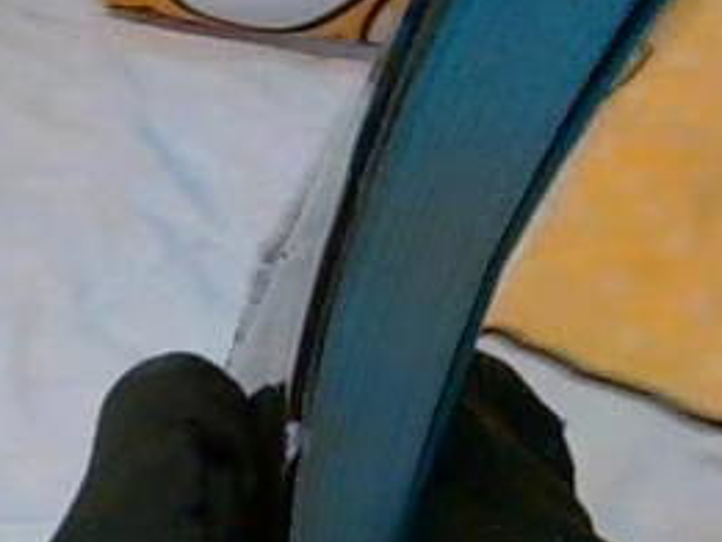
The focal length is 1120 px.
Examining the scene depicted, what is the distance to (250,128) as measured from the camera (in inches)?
22.99

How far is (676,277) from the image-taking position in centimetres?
40.0

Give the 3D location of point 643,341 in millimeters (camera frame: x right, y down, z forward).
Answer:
(90, 24, 380)

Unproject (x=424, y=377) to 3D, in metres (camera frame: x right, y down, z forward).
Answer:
(0.003, 0.006, 0.062)

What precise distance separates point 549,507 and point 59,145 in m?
0.555

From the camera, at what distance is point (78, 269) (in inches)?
19.16

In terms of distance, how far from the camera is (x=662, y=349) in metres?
0.376

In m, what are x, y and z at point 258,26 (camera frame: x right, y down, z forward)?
(-0.062, -0.145, 0.669)

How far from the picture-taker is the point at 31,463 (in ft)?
1.266

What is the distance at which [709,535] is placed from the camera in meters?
0.329

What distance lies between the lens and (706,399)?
0.361m

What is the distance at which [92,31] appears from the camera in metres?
0.721

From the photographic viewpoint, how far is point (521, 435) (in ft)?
0.244
